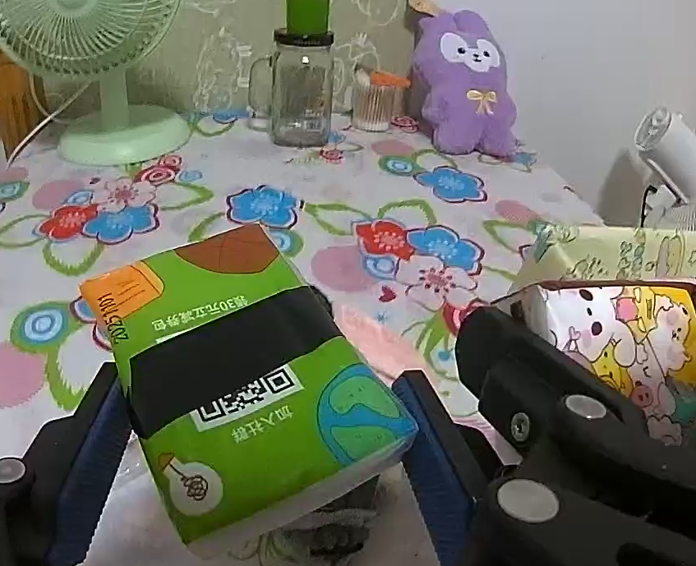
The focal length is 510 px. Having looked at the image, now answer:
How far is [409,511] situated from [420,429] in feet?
0.586

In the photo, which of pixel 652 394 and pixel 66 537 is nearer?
pixel 66 537

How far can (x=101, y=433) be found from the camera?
0.086 meters

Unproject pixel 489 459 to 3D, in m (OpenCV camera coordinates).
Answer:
(0.026, 0.031, 0.084)

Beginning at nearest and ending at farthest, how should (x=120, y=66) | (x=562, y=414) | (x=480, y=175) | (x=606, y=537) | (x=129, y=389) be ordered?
(x=606, y=537) → (x=562, y=414) → (x=129, y=389) → (x=120, y=66) → (x=480, y=175)

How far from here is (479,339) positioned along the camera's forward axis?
10.8 centimetres

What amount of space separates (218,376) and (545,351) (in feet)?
0.214

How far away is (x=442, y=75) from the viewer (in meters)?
0.625

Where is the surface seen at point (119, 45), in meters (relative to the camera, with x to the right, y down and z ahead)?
(-0.226, -0.241, 0.434)

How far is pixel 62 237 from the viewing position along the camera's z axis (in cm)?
40.4

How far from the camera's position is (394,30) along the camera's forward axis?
67.6 cm

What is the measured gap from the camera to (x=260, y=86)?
0.682 meters

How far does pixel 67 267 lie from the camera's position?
371mm

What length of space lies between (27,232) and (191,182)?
0.596 feet

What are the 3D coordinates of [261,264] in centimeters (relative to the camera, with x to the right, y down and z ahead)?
(-2.1, -0.5, 12.5)

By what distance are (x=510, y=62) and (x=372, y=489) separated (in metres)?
0.724

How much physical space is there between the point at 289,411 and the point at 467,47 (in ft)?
2.144

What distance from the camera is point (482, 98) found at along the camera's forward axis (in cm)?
61.8

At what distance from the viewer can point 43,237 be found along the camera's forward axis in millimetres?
400

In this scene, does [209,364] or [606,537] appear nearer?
[606,537]

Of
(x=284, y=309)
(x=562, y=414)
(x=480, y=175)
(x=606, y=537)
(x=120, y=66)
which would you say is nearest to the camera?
(x=606, y=537)

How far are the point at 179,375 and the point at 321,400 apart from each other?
0.030 meters

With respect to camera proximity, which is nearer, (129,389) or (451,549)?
(451,549)
